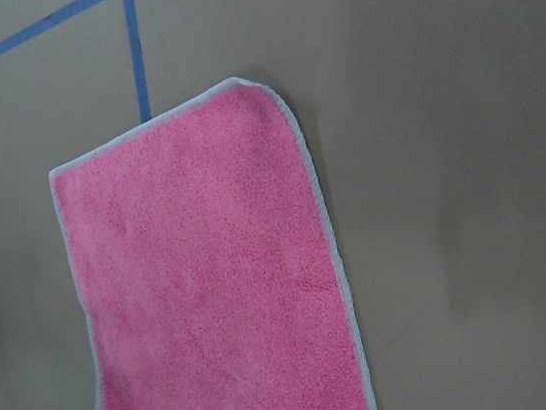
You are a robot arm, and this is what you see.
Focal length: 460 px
Can you tell how far the point at (122, 173) is from the camera (centimetres)? 33.4 centimetres
Could you check which is nearer to the camera, the point at (508, 151) or the point at (128, 385)? The point at (508, 151)
In three-dimensional space, how far apart are the point at (380, 22) and the point at (122, 173) (centimetres)? 20.8 centimetres
Is it the point at (540, 159) or the point at (264, 93) that's farther from the camera? The point at (264, 93)
How far off is the point at (380, 22) from whoever took this picture (centimetres)? 21.8 centimetres
Tell me how far it is between the point at (128, 385) and the point at (519, 347). Measure in centimetres. 28.0 centimetres
For the log: distance between the point at (540, 159) and the point at (264, 93) (centimetres)? 14.2 centimetres
